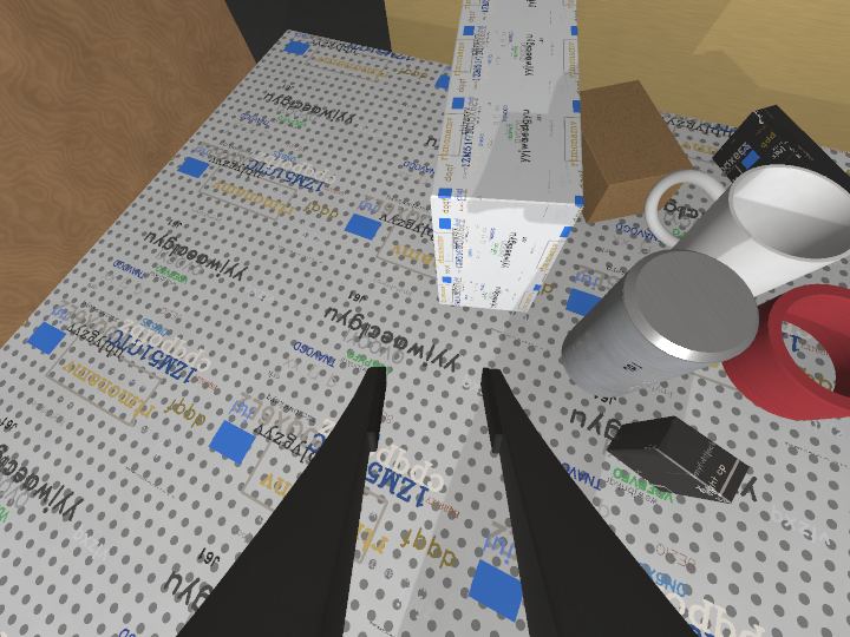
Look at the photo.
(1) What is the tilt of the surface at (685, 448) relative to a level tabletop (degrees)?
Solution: 0 degrees
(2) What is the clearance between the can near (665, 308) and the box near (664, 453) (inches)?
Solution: 0.8 in
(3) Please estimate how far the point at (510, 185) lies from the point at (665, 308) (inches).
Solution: 4.1 in
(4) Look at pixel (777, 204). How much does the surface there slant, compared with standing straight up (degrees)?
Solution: 3 degrees
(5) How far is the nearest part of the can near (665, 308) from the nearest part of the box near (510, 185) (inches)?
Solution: 1.5 in
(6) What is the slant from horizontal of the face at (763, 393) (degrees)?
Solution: 90 degrees
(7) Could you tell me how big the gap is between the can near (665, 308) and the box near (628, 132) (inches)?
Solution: 4.1 in
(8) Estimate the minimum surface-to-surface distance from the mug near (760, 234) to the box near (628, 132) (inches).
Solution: 0.4 in
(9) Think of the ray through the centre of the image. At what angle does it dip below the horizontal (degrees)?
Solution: 68 degrees
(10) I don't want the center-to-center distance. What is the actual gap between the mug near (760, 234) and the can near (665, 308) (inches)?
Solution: 1.7 in
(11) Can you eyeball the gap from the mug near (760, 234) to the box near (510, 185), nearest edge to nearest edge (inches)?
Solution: 3.4 in
